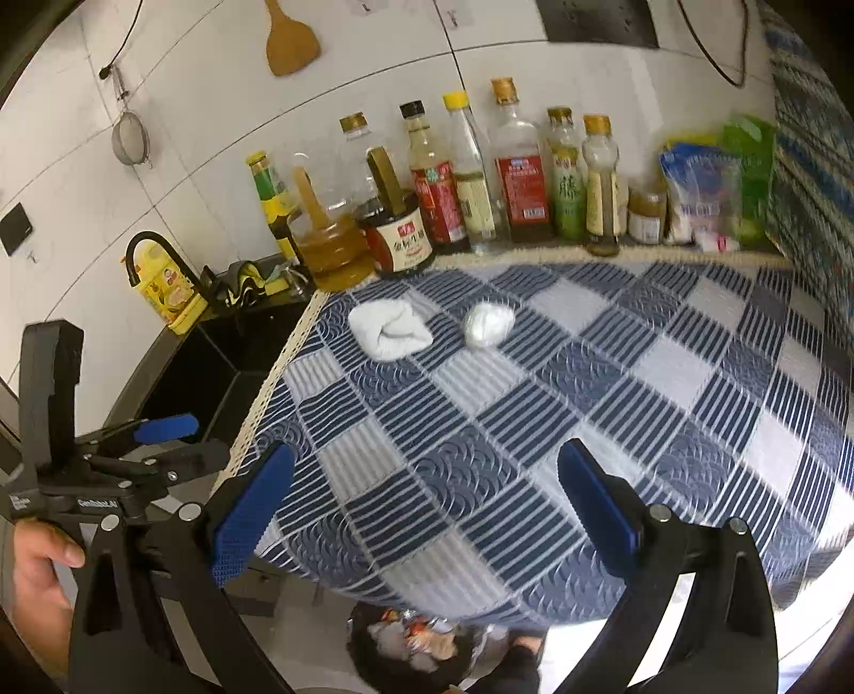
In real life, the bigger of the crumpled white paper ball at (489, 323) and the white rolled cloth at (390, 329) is the white rolled cloth.
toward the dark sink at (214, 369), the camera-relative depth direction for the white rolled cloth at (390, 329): farther
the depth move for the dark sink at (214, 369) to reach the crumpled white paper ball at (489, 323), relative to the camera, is closer
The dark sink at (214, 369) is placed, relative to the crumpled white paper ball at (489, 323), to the left in this shot.
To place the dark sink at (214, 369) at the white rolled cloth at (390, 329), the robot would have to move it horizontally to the right in the image.
